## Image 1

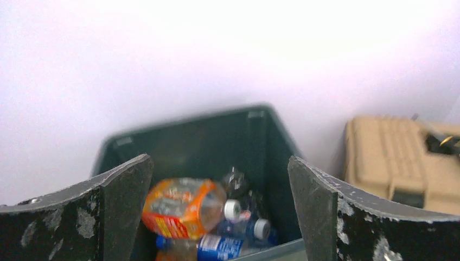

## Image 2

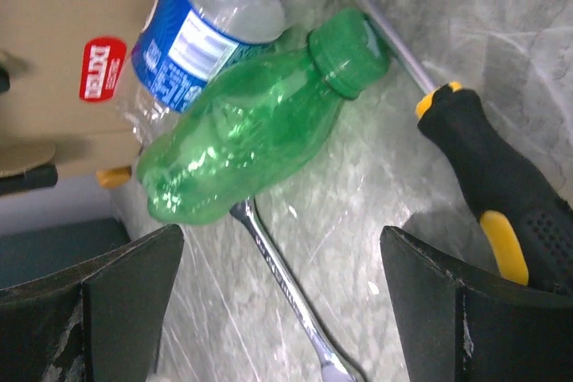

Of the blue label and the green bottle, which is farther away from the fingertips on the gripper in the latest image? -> the blue label
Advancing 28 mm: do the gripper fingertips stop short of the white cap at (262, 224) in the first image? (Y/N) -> Y
